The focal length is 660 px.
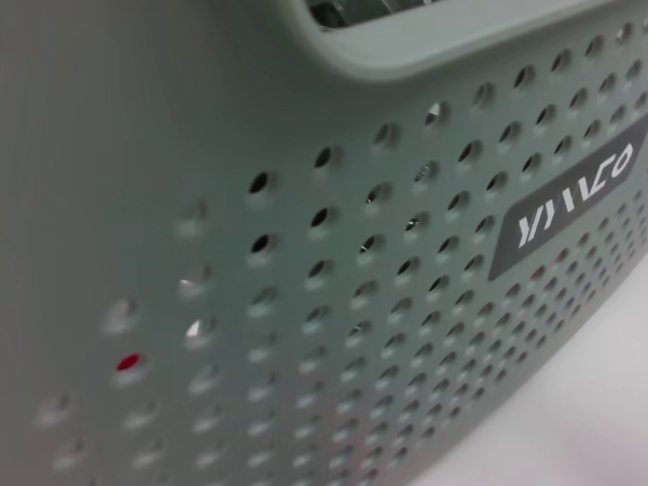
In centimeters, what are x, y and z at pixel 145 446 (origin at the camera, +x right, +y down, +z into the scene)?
(-2.7, 3.0, 9.8)

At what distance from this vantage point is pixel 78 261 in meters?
0.071

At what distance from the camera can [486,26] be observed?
79 mm

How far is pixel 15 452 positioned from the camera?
0.269 ft

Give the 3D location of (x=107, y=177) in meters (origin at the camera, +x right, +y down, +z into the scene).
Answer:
(-0.022, -0.007, 0.067)

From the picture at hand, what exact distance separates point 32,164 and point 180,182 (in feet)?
0.053

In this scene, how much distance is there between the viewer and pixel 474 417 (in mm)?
200

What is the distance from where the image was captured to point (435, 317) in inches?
5.41

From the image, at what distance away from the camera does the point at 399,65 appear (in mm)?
71

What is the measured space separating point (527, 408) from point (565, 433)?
0.046 feet

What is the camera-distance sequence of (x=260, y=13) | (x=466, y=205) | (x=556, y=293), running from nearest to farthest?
(x=260, y=13)
(x=466, y=205)
(x=556, y=293)

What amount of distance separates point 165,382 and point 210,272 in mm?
19

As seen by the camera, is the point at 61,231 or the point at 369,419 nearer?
the point at 61,231

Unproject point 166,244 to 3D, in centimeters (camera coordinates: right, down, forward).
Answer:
(-1.9, 0.0, 7.7)

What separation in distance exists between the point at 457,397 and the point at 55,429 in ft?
0.381

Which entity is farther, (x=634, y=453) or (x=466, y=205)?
(x=634, y=453)

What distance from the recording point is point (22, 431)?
81 mm

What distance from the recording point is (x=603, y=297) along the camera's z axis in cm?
24.1

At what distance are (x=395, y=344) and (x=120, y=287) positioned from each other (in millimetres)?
69

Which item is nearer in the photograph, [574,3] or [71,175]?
[71,175]

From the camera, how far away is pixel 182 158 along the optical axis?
0.235ft

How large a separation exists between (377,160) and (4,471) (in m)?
0.063

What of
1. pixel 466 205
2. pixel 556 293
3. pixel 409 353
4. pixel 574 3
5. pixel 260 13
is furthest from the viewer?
pixel 556 293
